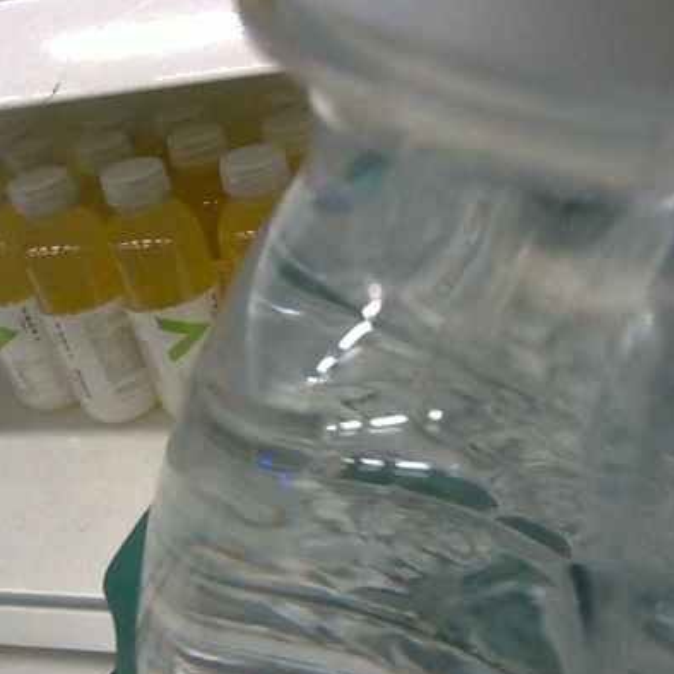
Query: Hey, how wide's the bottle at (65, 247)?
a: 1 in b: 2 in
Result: b
